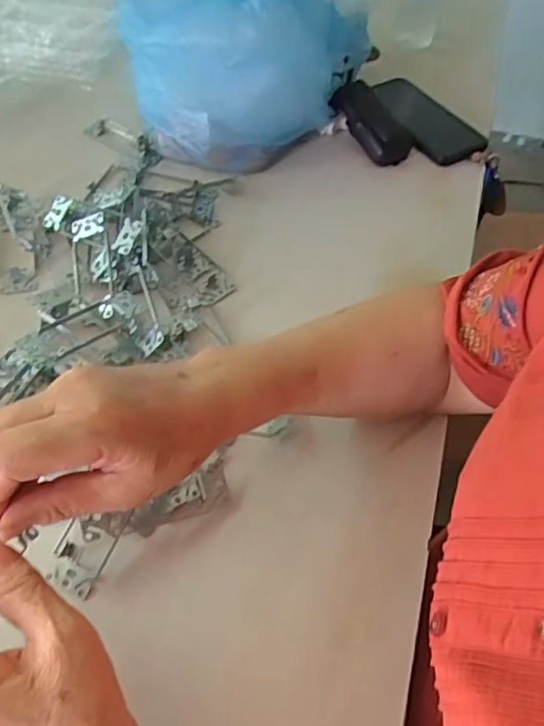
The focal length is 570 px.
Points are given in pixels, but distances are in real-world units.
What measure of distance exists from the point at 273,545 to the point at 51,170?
1.698 feet

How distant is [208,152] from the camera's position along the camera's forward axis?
2.074 feet

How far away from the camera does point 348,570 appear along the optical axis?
0.40m

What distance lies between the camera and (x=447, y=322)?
38.7 centimetres

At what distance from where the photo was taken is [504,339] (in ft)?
1.17

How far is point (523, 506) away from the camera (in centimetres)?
26.9

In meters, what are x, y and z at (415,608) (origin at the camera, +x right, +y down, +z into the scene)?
(0.099, 0.171, 0.388)

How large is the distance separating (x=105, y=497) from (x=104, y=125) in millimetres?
532

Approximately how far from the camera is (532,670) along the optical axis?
0.24 m

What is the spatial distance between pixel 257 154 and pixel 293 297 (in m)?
0.17

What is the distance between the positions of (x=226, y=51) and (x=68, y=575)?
519 millimetres

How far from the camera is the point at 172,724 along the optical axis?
12.36 inches

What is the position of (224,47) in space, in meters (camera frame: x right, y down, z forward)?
(-0.048, -0.316, 0.594)

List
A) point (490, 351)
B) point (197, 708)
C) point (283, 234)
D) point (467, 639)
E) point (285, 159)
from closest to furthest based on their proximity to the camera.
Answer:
point (467, 639) → point (197, 708) → point (490, 351) → point (283, 234) → point (285, 159)

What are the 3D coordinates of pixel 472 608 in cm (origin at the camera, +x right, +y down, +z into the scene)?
(9.9, 12.2, 27.8)

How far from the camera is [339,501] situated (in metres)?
0.43

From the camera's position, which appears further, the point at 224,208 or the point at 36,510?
the point at 224,208

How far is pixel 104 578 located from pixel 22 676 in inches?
5.41

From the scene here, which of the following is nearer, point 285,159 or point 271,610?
point 271,610

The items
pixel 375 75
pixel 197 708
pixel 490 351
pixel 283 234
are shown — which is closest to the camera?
pixel 197 708

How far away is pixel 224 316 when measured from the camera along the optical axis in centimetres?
53.5

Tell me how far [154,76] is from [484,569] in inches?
22.33

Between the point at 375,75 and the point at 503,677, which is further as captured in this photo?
the point at 375,75
